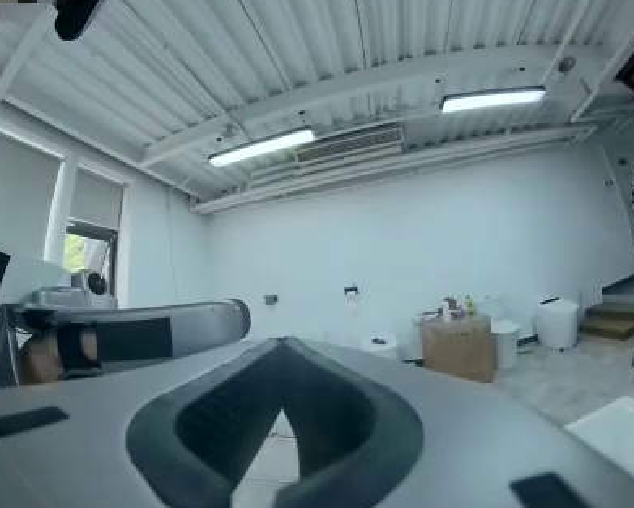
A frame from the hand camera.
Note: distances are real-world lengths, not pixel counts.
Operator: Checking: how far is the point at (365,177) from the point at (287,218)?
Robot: 1.26m
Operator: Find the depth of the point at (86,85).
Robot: 1.21m
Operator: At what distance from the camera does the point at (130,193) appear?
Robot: 2.43m
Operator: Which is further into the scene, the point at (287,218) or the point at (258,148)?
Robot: the point at (287,218)
